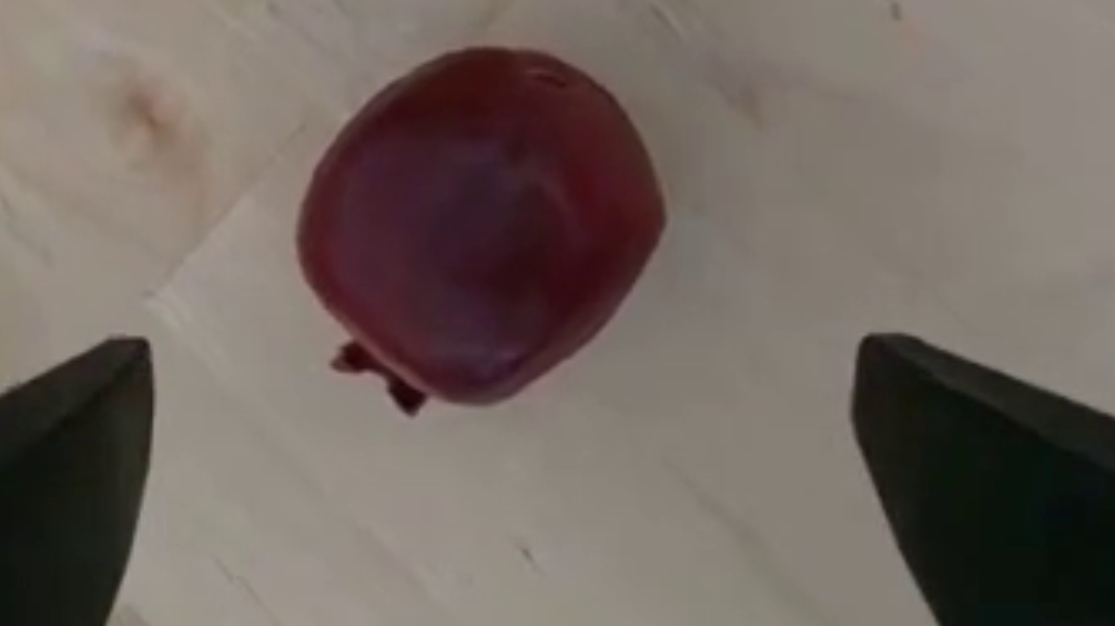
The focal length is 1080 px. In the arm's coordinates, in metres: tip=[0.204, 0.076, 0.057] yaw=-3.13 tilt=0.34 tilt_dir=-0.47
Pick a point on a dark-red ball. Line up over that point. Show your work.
Dark-red ball: at (484, 224)
Spot straight below the gripper: (543, 313)
Error right in the picture ≈ -0.007 m
Error up in the picture ≈ 0.011 m
Picture right, in the arm's axes = (cos(yaw), sin(yaw)) = (cos(-3.13), sin(-3.13)) = (-1.000, -0.012)
Picture up, in the arm's axes = (-sin(yaw), cos(yaw)) = (0.012, -1.000)
Move = error right × picture right + error up × picture up = -0.007 × (-1.000, -0.012) + 0.011 × (0.012, -1.000) = (0.007, -0.011) m
New position = tip + move = (0.204, 0.076) + (0.007, -0.011) = (0.211, 0.065) m
Length of the move = √(0.007² + (-0.011)²) = 0.013 m
Already lined up (within 0.02 m)? 0.013 < 0.02, so yes
